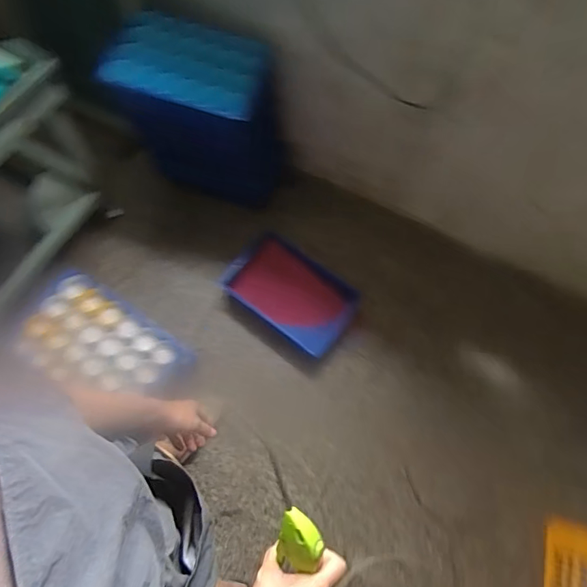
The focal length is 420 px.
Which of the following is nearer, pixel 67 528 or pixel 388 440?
pixel 67 528

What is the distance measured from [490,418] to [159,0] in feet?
5.471

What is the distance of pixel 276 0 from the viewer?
112.5cm

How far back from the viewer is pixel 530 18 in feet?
2.843

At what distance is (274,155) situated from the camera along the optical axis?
121.6 cm

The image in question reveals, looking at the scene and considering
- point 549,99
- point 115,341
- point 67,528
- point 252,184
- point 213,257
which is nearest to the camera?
point 67,528

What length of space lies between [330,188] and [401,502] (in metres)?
1.078

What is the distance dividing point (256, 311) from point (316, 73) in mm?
748

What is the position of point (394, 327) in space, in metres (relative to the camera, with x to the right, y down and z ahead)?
(0.355, 0.118, 1.473)

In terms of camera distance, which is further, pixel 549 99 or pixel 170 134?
pixel 170 134

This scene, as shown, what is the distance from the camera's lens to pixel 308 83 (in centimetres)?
123.1

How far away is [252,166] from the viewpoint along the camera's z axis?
1.266m

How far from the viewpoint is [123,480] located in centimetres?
30.0

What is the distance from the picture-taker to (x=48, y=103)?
1.115 m

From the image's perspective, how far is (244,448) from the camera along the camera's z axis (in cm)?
127.6

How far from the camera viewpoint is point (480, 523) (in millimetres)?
1302

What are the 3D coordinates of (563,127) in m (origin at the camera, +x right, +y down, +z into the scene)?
(0.666, -0.409, 1.039)

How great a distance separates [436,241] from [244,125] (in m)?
0.793

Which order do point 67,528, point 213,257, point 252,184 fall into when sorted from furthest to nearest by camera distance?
point 213,257 > point 252,184 > point 67,528

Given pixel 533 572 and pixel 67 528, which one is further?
pixel 533 572

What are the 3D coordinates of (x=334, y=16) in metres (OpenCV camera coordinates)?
(0.103, -0.702, 1.064)

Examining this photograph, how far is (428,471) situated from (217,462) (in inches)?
26.37

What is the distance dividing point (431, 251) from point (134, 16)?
123.6 cm
